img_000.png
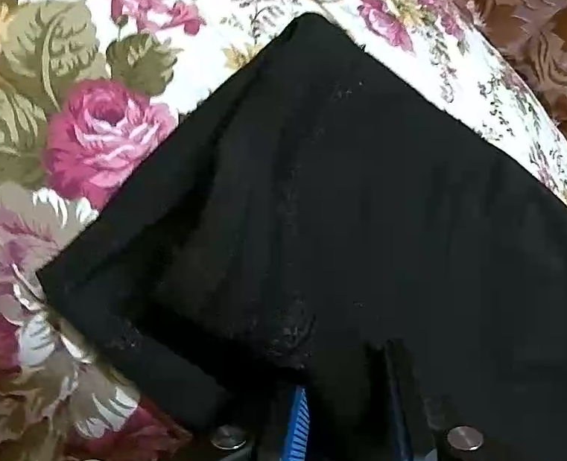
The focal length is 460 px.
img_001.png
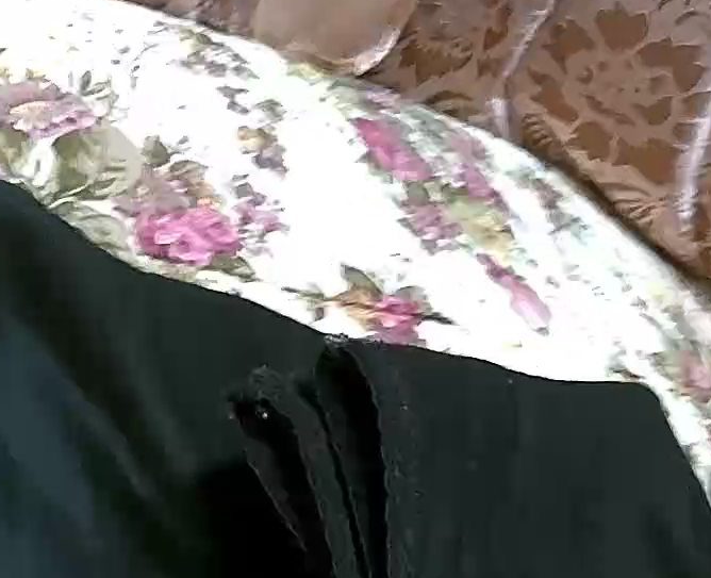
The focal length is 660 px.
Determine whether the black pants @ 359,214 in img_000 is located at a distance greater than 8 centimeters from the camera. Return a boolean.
True
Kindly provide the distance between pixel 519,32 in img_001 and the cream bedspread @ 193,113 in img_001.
Roughly 33.8 centimeters.
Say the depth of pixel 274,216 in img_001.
Roughly 32.4 centimeters.
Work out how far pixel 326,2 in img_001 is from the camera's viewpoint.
Roughly 46.7 centimeters.
